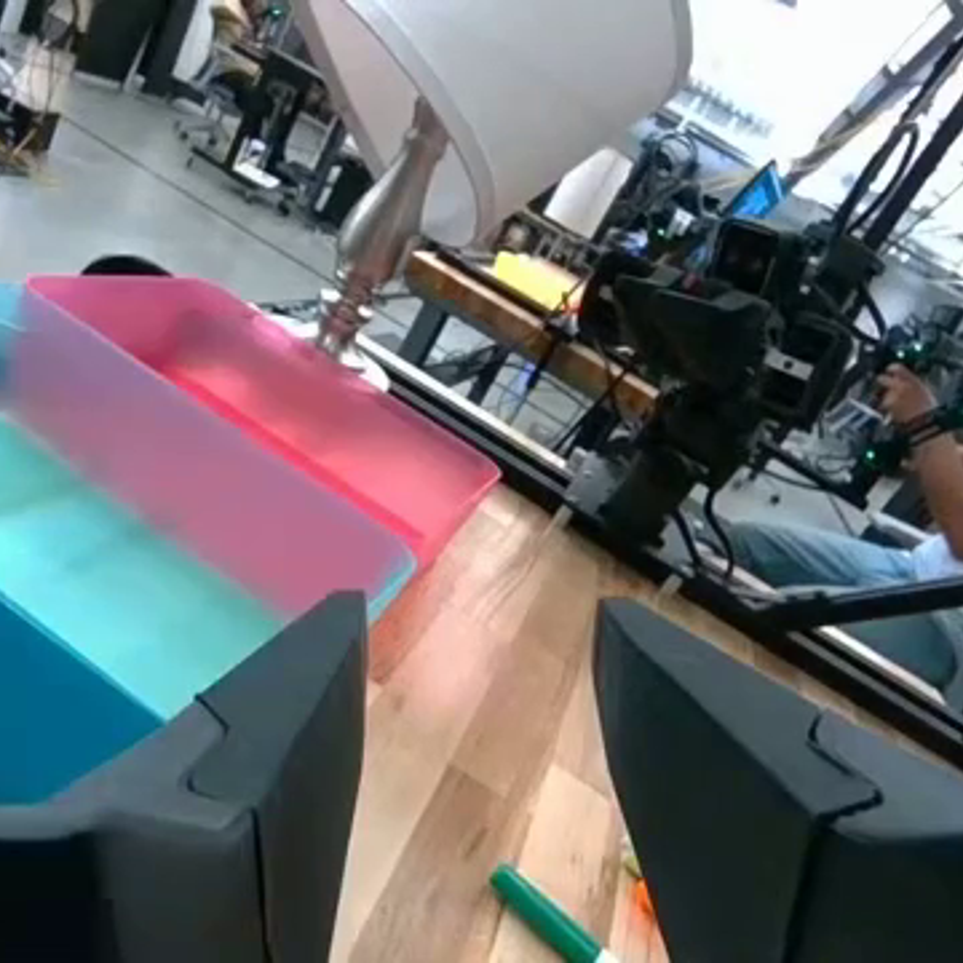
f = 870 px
- From the wrist camera's point of view, how high or low is the green marker at x=533, y=908 relative to the gripper's aim in metres? No need to be exact.
- Down by 0.20 meters
- Lateral offset, tool tip to the green marker at x=533, y=908 in metres? No need to be exact.
- Right by 0.03 meters
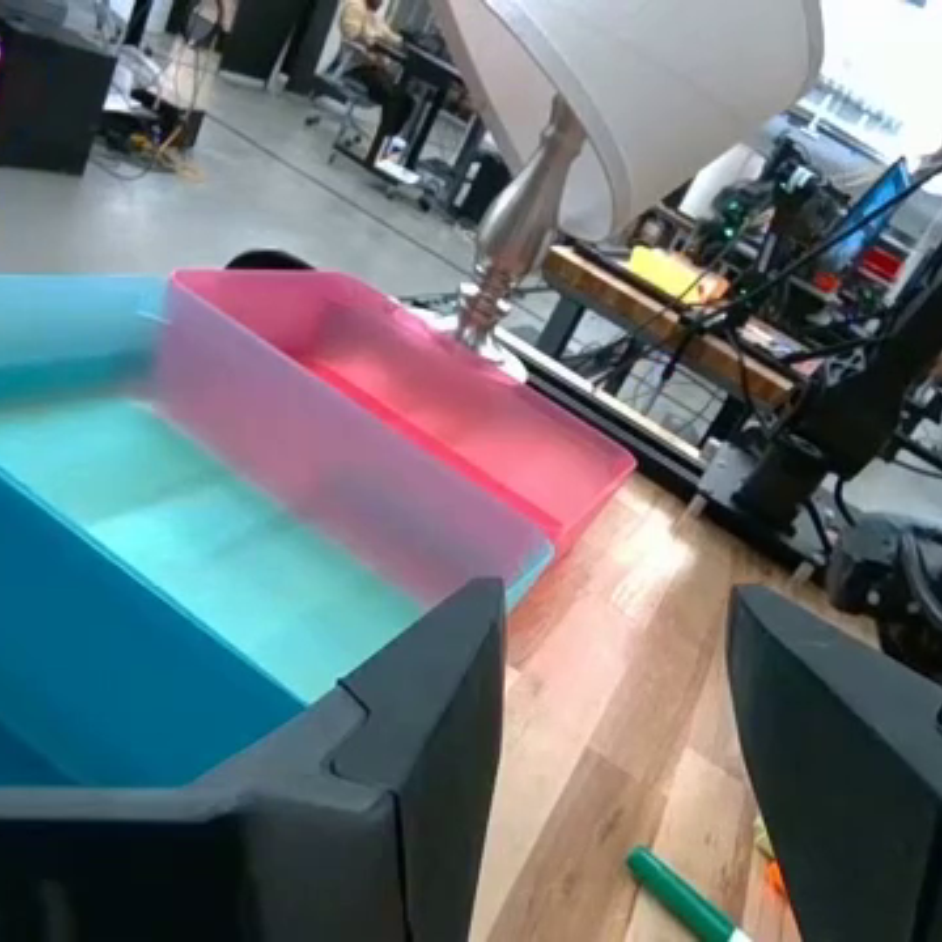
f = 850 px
- From the wrist camera's point of view, how high or low is the green marker at x=668, y=888 relative to the gripper's aim in metres? No need to be exact.
- Down by 0.20 meters
- Lateral offset, tool tip to the green marker at x=668, y=888 in metres? No need to be exact.
- Right by 0.03 meters
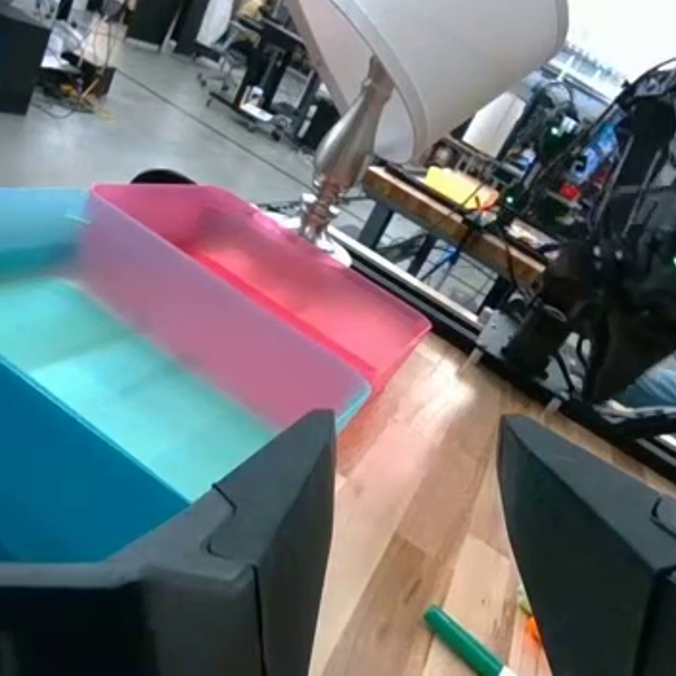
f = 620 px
- From the wrist camera's point of view, how high or low is the green marker at x=454, y=636 relative to the gripper's aim in metres? No need to be exact.
- Down by 0.20 meters
- Lateral offset, tool tip to the green marker at x=454, y=636 in metres? No need to be exact.
- Right by 0.03 meters
